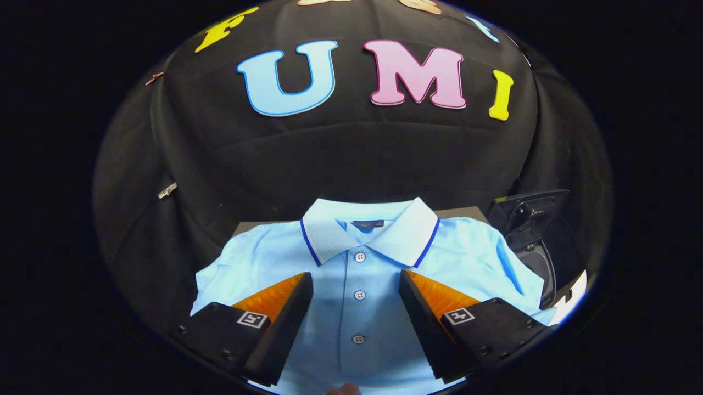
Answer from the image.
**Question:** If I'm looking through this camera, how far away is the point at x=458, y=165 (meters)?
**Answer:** approximately 0.682 m

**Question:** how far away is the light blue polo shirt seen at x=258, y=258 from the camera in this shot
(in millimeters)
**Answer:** approximately 183 mm

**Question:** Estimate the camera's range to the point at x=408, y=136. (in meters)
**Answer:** approximately 0.578 m

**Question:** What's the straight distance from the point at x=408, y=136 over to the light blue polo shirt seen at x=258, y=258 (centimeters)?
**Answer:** approximately 60.9 cm

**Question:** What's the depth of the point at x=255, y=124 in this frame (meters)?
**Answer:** approximately 0.471 m

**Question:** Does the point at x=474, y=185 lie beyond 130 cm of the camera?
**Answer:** no

